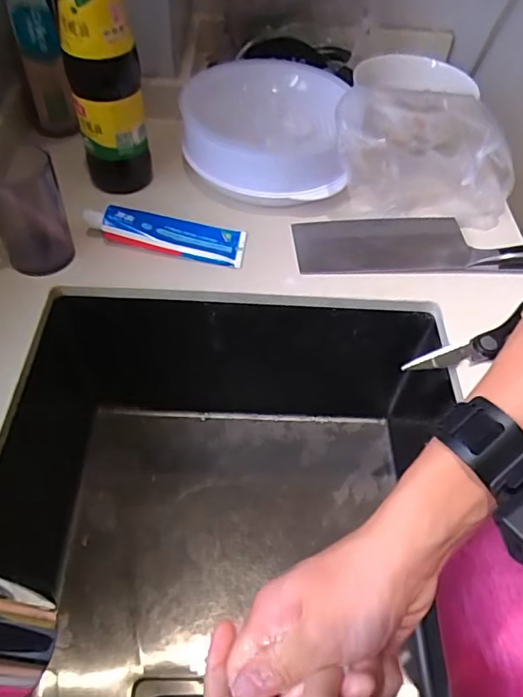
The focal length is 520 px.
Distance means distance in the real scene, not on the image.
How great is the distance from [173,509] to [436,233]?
1.407 feet

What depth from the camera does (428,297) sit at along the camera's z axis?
1.788ft

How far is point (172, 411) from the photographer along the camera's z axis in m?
0.68

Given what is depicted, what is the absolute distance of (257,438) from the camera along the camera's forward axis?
2.192 ft

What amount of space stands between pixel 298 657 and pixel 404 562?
74 mm

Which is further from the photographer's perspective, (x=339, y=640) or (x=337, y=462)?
(x=337, y=462)

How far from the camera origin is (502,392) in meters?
0.30

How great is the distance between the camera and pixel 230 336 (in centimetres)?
57.1

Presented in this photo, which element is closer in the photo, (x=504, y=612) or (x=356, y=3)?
(x=504, y=612)

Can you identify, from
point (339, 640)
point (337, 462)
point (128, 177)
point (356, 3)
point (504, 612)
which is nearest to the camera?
point (339, 640)

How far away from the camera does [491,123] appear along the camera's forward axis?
1.868ft

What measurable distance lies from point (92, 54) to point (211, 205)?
0.612 ft

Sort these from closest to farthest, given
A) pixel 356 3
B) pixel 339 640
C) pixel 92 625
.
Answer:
1. pixel 339 640
2. pixel 92 625
3. pixel 356 3

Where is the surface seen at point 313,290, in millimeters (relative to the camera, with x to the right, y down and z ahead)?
(51, -58, 519)

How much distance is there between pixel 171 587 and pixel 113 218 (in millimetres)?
383

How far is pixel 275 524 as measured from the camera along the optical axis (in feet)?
1.98

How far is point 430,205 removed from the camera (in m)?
0.61

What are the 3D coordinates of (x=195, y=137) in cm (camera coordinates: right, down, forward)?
(-7.2, -23.0, 56.9)

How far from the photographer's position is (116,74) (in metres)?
0.51

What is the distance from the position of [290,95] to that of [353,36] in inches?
8.81

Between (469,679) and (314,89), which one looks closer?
(469,679)

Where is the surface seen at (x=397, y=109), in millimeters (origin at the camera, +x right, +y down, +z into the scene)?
(149, -261, 570)

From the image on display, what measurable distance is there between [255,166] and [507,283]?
0.956ft
